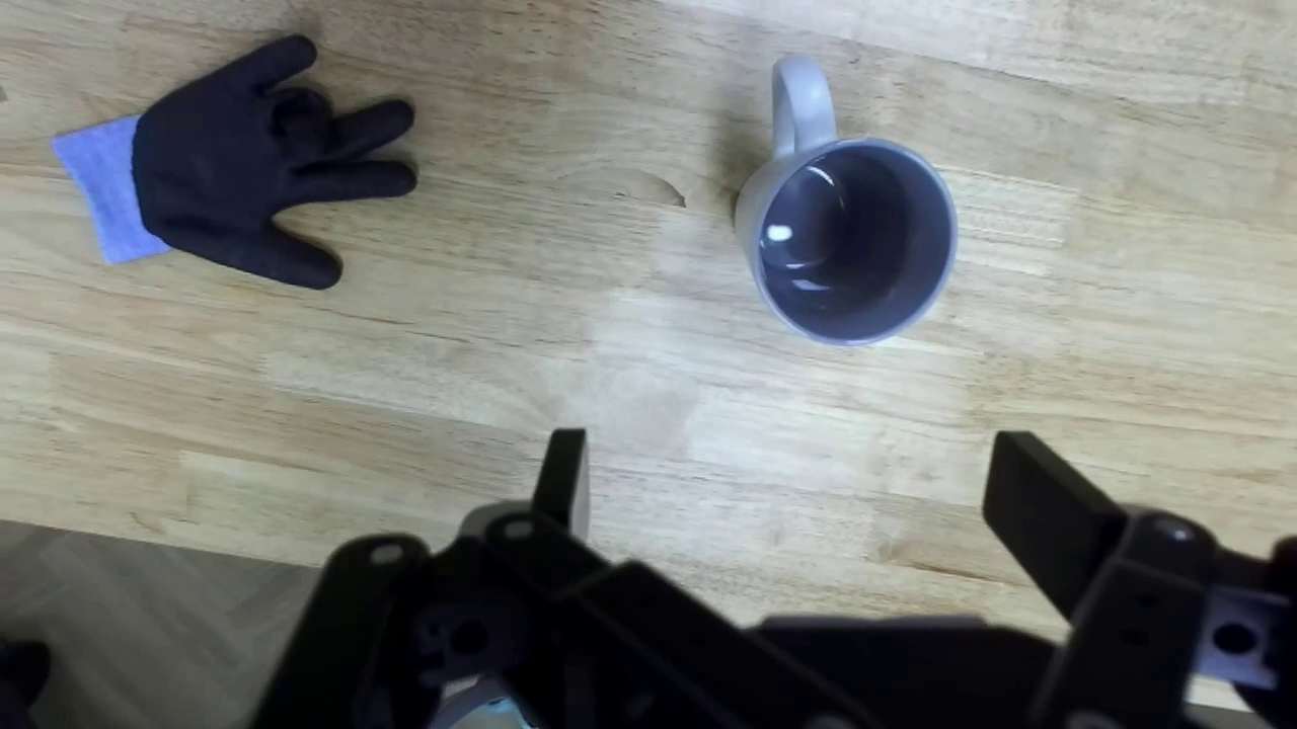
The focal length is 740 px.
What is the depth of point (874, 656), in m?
0.091
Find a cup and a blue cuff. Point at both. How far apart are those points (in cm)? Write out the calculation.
Cup: at (856, 244), depth ≈ 40.4 cm
Blue cuff: at (113, 189), depth ≈ 41.2 cm
Offset across the image ≈ 41.0 cm
Depth offset = 41.2 - 40.4 = 0.8 cm
Distance = √(offset across the image² + depth offset²) = √(41.0² + 0.8²) = 41.0 cm
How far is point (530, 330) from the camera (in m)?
0.445
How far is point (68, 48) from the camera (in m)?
0.395
